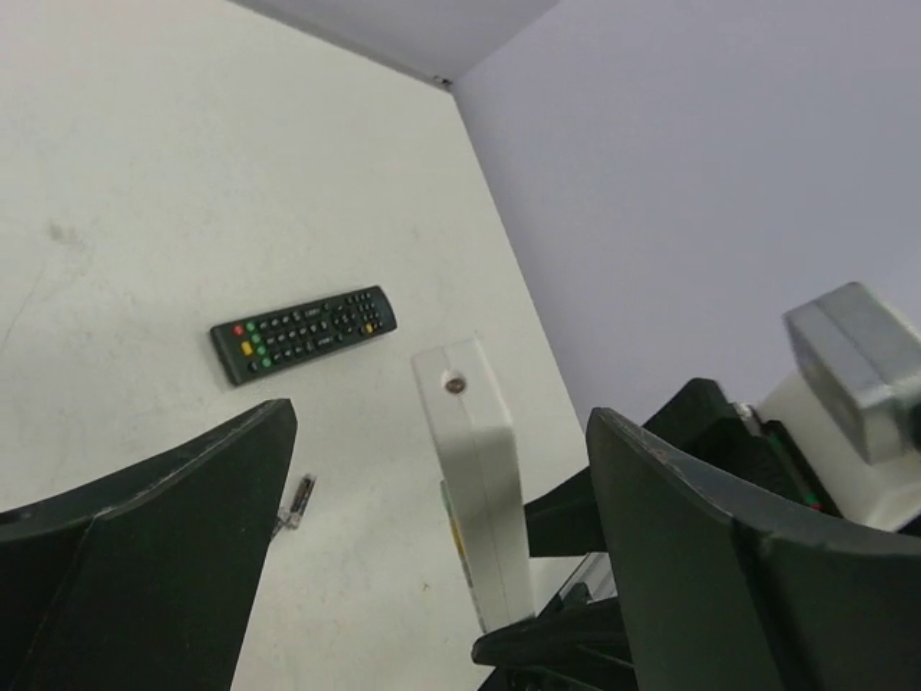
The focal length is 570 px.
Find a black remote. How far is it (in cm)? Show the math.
Location: (256, 346)
Edge pixels: (296, 306), (313, 357)
Size in the image = √((313 − 296)² + (357 − 306)²) = 54 px
Real size ≈ 4.3 cm
Distance = focal length × real size / size in the image = 570 × 4.3 / 54 = 45.4 cm
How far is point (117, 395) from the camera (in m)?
0.350
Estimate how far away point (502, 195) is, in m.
0.898
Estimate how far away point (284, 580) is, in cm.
39.7
